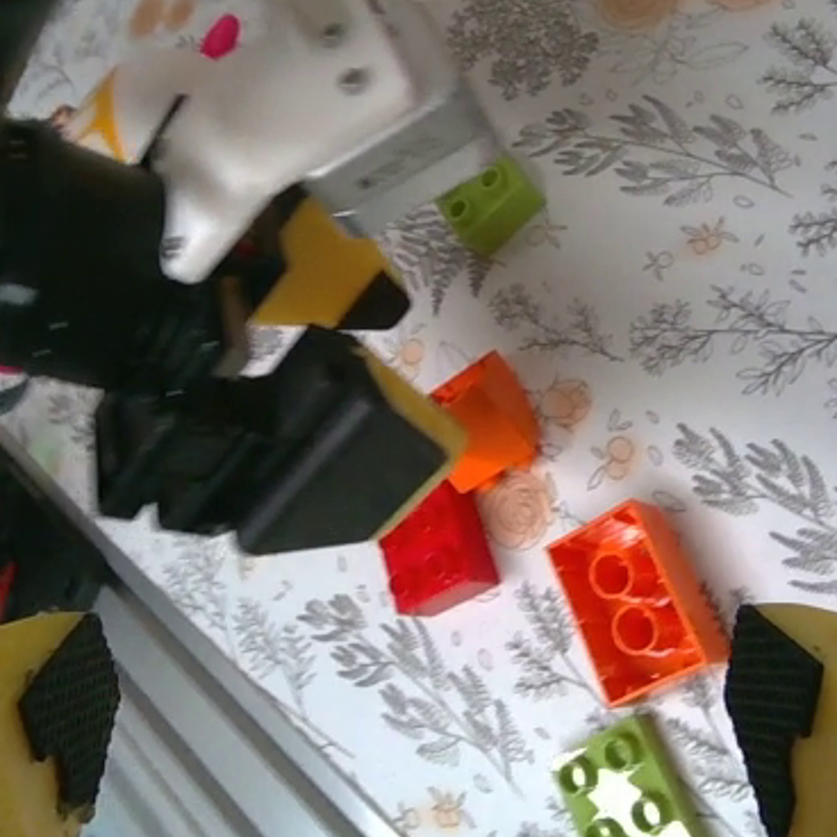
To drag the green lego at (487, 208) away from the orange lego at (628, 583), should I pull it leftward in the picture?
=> yes
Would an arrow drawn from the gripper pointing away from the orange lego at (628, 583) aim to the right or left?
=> left
